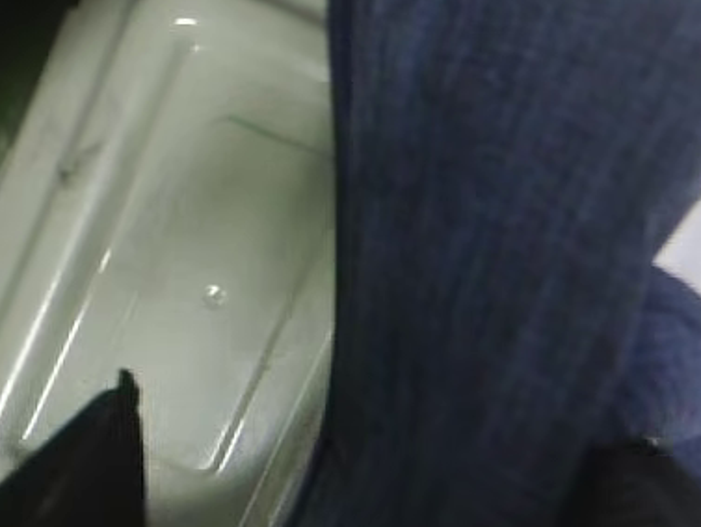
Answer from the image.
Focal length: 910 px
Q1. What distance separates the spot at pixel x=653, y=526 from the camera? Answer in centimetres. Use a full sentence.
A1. Looking through the camera, the spot at pixel x=653, y=526 is about 8.5 cm away.

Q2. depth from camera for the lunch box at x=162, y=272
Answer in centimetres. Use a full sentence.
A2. The camera depth at the lunch box at x=162, y=272 is 17.9 cm.

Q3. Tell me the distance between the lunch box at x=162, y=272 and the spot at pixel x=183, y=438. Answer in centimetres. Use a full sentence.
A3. A string stretched from the lunch box at x=162, y=272 to the spot at pixel x=183, y=438 would measure 3.3 cm.

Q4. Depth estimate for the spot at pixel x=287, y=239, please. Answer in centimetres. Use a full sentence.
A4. The range from the camera to the spot at pixel x=287, y=239 is 18.0 cm.

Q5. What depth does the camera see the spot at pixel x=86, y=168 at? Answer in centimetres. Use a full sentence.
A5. The depth of the spot at pixel x=86, y=168 is 17.4 cm.

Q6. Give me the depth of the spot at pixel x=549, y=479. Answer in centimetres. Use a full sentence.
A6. The spot at pixel x=549, y=479 has a depth from the camera of 10.8 cm.

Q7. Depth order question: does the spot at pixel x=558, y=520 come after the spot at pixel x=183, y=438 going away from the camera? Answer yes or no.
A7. no

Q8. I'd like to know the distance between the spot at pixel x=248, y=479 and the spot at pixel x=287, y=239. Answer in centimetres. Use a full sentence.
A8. The distance from the spot at pixel x=248, y=479 to the spot at pixel x=287, y=239 is 4.8 cm.

